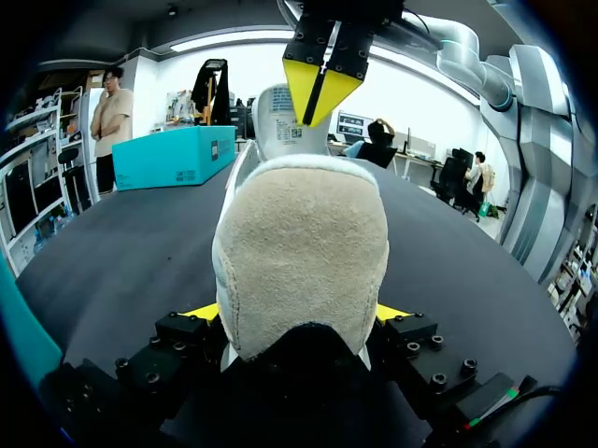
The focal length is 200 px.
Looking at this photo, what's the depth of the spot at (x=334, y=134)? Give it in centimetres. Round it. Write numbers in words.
Two hundred eighty-two centimetres
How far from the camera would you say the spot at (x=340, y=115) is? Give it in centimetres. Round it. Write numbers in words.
Two hundred sixty-nine centimetres
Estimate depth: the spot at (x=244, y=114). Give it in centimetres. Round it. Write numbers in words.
Two hundred thirty-one centimetres
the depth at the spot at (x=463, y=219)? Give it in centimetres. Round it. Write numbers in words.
Thirty-six centimetres
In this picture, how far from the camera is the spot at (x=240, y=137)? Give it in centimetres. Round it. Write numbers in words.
Two hundred forty-seven centimetres
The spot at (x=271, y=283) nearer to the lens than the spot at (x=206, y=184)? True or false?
True
